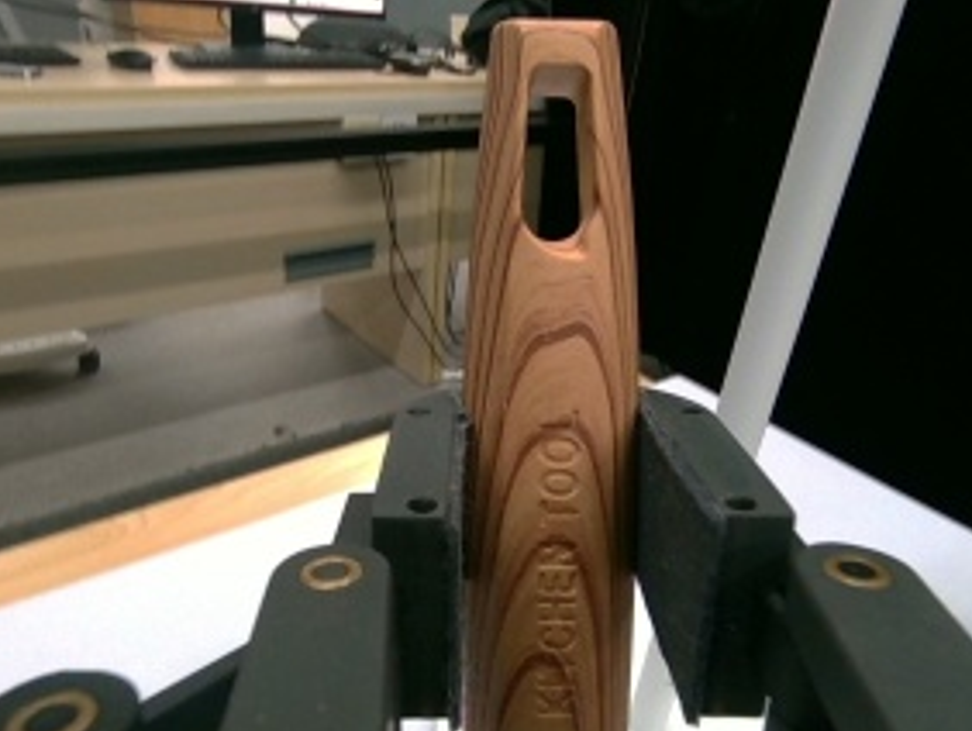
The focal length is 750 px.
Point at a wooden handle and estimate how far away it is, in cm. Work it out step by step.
Pixel: (553, 298)
Edge pixels: (473, 422), (632, 422)
Size in pixels = 632 - 473 = 159 px
Physical size ~ 2.0 cm
Depth = focal length * physical size / size in pixels = 750 * 2.0 / 159 = 9.4 cm
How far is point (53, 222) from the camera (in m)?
1.28
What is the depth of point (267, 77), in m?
1.45
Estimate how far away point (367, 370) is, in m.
1.97
